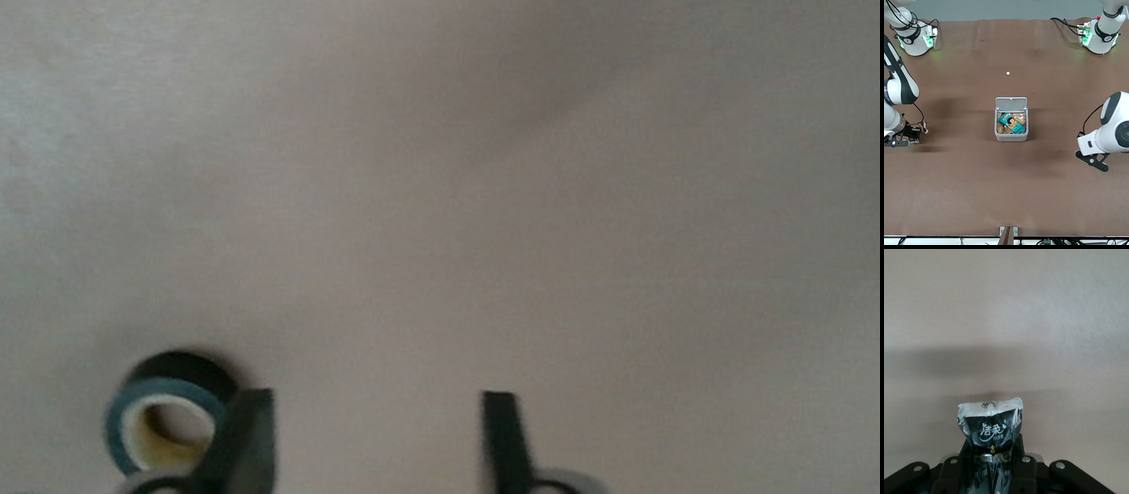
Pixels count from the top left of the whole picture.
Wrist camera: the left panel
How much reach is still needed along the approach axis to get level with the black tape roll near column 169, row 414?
About 13.9 cm along the axis.
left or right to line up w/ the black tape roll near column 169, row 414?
Left, judging by the image.
